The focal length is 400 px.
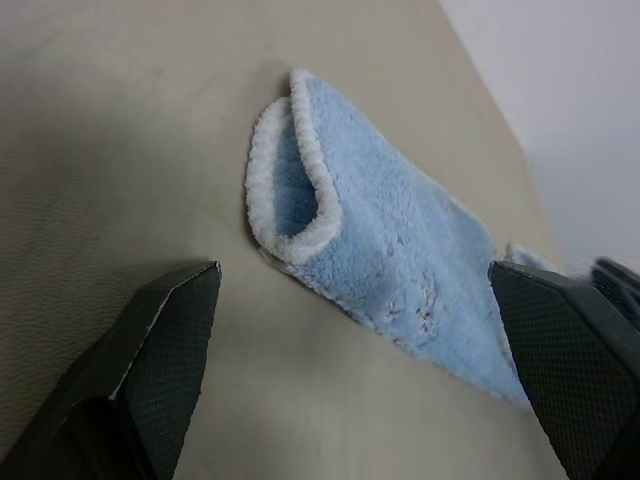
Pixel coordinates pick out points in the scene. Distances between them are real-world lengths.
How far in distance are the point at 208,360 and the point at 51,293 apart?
0.124 feet

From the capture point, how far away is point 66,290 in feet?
0.25

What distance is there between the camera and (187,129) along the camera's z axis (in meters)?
0.11

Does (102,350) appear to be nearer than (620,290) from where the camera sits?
Yes

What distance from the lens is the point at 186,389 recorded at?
0.252 ft

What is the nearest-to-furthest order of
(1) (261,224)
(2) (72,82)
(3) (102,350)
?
(3) (102,350) < (2) (72,82) < (1) (261,224)

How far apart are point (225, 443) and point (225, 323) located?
0.03 m

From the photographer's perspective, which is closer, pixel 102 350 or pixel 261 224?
pixel 102 350

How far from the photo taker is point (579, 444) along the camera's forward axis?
6.5 cm

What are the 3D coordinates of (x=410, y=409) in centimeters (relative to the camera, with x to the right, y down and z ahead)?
(3.7, 7.0, 16.3)

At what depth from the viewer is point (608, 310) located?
69 millimetres

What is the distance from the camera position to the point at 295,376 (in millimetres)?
118

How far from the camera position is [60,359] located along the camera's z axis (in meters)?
0.07

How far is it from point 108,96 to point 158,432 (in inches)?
3.06

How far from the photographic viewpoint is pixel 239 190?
119 millimetres

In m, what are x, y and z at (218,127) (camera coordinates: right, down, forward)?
(-0.031, -0.035, 0.120)

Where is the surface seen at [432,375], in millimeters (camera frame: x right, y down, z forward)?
(53, 64, 187)

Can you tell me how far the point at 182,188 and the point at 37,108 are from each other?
3.5cm

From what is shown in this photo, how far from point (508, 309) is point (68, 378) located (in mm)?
90

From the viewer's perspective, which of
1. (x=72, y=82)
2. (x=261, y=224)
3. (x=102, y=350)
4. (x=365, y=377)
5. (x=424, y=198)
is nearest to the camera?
(x=102, y=350)

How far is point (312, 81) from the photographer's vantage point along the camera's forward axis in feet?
0.46

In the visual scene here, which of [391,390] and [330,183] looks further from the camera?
[391,390]

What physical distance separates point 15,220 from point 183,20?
83 mm
